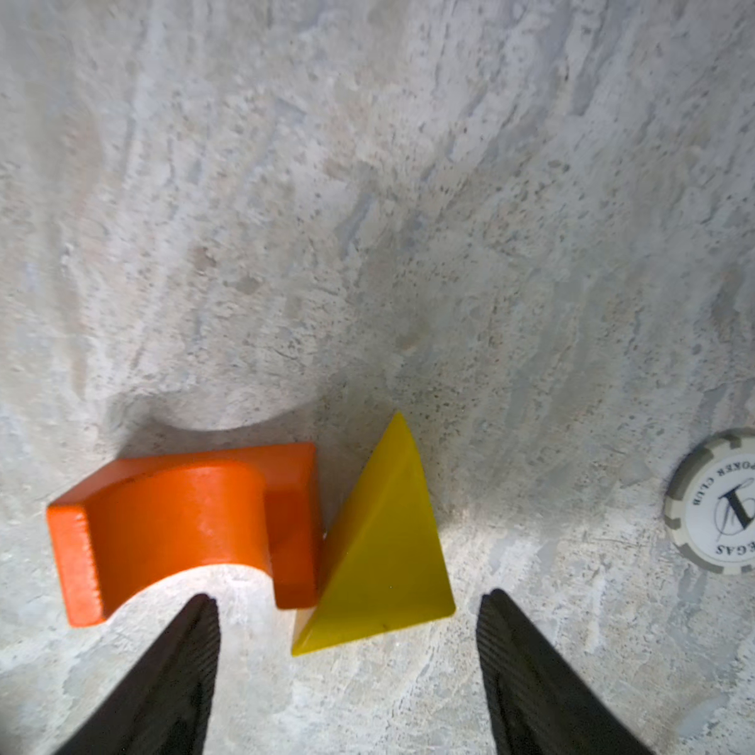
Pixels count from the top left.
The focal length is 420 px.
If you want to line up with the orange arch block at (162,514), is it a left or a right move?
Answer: Left for the orange arch block at (162,514).
